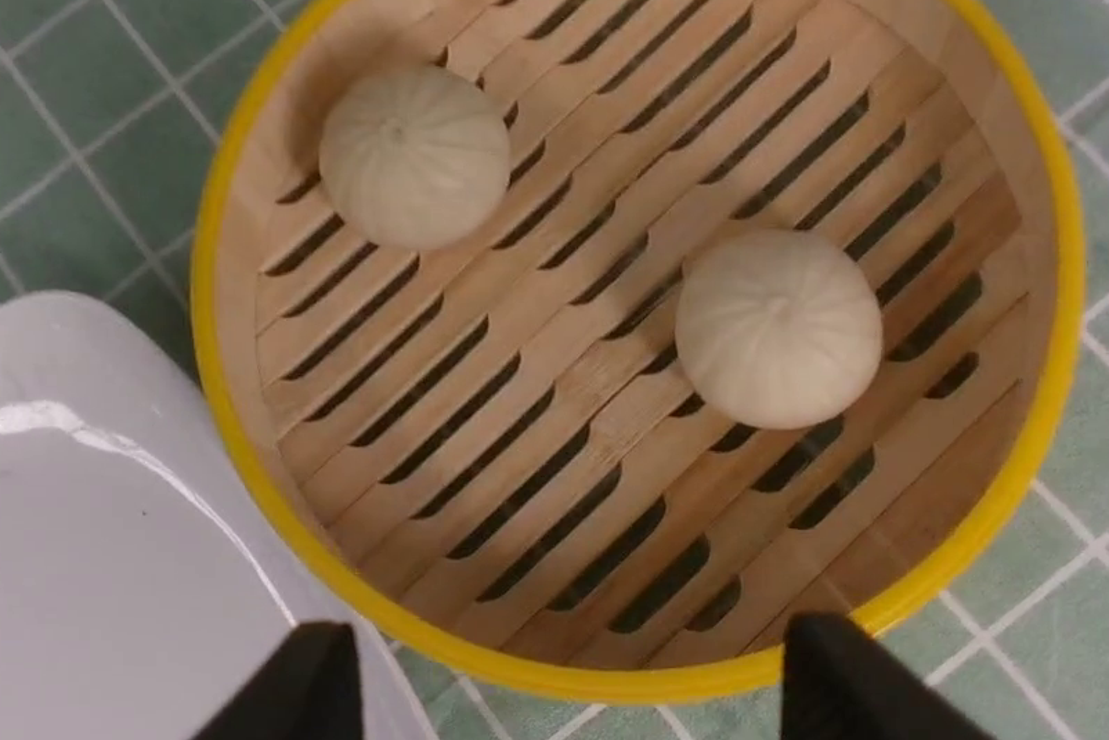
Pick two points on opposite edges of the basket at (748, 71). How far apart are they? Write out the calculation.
True size ≈ 22.8 cm
Edge pixels: (194, 284), (1080, 284)
Apparent size = 1080 − 194 = 886 px
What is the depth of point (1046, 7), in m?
0.400
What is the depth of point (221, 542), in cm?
37.8
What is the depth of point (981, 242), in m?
0.339
